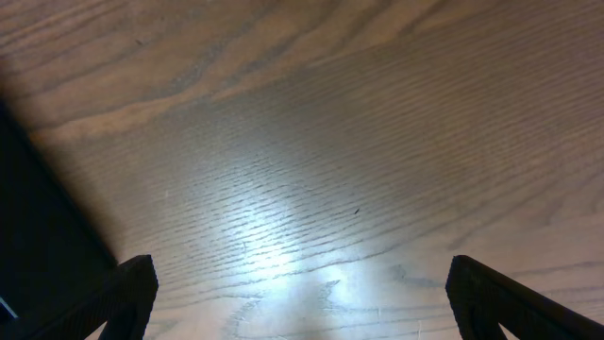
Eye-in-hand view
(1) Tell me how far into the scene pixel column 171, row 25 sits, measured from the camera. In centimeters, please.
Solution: approx. 21.0 centimeters
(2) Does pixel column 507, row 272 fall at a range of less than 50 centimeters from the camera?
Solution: yes
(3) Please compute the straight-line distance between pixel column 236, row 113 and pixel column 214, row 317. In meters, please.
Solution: approx. 0.197 meters
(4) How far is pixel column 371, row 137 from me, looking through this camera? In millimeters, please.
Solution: approx. 231 millimeters
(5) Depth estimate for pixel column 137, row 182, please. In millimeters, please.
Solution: approx. 249 millimeters
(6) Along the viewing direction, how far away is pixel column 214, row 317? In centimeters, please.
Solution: approx. 29.2 centimeters
